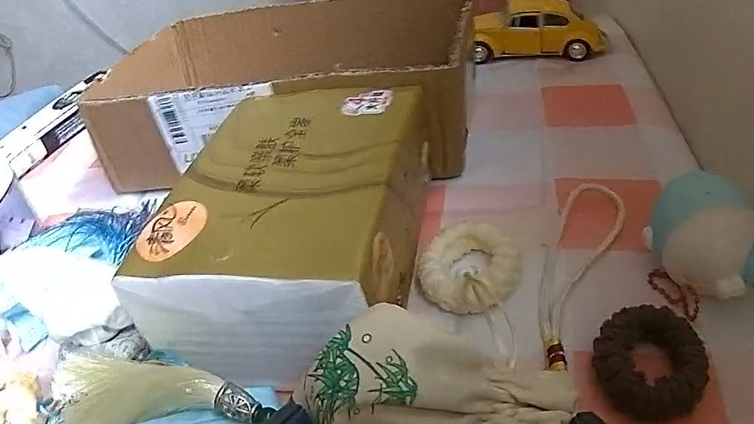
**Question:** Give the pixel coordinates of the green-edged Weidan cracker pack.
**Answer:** No green-edged Weidan cracker pack in view, so I can't say.

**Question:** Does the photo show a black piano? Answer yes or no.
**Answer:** No.

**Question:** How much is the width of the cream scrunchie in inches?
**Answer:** ~1.7 inches.

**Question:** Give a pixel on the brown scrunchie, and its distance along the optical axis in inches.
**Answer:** <653, 372>, 7.9 inches

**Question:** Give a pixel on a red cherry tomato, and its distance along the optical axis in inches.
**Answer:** I don't see a red cherry tomato.

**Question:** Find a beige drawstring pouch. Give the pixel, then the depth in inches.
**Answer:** <431, 422>, 5.0 inches

